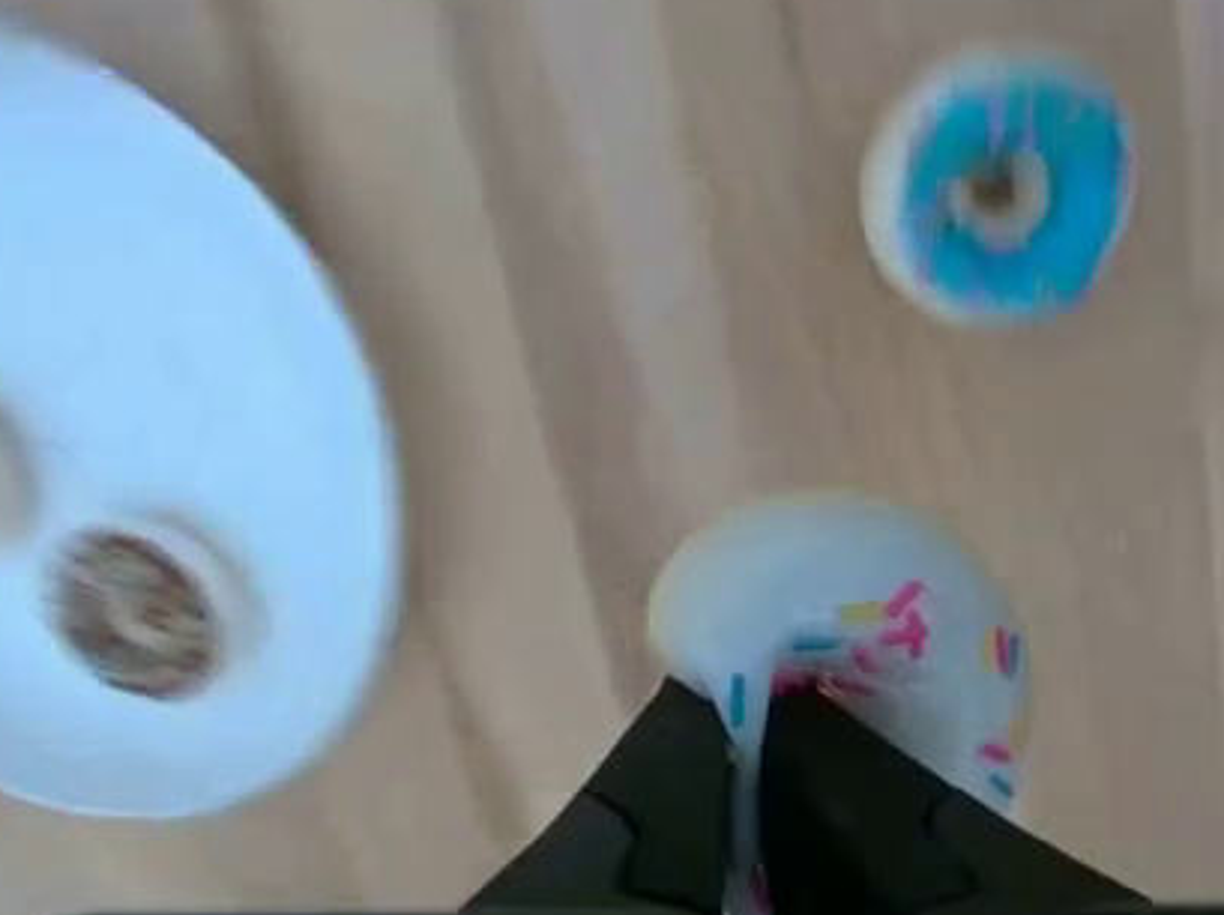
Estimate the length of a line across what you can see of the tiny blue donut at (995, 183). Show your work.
True size ~ 5.0 cm
Edges: (863, 189), (1129, 189)
Apparent size = 1129 - 863 = 266 px
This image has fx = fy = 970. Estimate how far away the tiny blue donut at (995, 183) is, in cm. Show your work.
Depth = focal length * true size / apparent size = 970 * 5.0 / 266 = 18.2 cm
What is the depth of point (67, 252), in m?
0.23
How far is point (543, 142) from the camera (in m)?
0.21
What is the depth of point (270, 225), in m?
0.22
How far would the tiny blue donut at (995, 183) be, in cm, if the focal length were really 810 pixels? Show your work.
Depth = focal length * true size / apparent size = 810 * 5.0 / 266 = 15.2 cm
